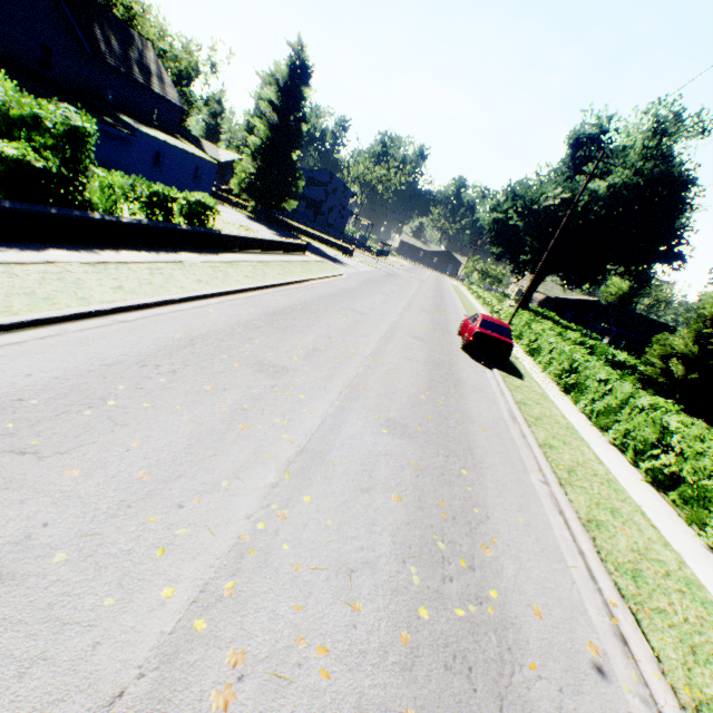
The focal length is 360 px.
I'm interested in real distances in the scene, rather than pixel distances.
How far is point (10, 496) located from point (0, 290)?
4.40 m

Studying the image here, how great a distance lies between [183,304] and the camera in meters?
8.25

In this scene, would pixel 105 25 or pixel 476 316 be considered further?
pixel 105 25

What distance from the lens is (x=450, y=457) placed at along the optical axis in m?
6.42

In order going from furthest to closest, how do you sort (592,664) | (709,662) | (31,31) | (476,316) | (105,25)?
(105,25), (31,31), (476,316), (709,662), (592,664)

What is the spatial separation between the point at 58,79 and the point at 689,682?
3869cm

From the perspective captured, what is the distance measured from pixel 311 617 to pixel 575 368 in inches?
672

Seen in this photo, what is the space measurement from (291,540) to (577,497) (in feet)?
18.7

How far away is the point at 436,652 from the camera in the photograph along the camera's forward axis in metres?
3.13

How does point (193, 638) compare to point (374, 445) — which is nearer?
point (193, 638)

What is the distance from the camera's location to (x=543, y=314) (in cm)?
5609

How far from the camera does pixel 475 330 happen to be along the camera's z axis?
14625mm

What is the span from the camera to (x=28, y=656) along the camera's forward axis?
2.17m

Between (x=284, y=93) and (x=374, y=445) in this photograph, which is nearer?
(x=374, y=445)

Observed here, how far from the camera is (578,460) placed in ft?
27.5

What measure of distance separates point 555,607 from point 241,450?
13.7ft

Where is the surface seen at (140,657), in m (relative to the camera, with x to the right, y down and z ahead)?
(-1.43, 2.00, 2.36)

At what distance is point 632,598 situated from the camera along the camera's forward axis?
461 centimetres

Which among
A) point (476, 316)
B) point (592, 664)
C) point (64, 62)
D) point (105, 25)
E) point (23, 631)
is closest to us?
point (23, 631)

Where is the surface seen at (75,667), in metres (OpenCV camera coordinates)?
(-1.74, 1.92, 2.20)

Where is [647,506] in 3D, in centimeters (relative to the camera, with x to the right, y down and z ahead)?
(613, 315, 750)

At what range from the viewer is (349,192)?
66.1 m

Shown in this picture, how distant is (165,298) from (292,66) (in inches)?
1371
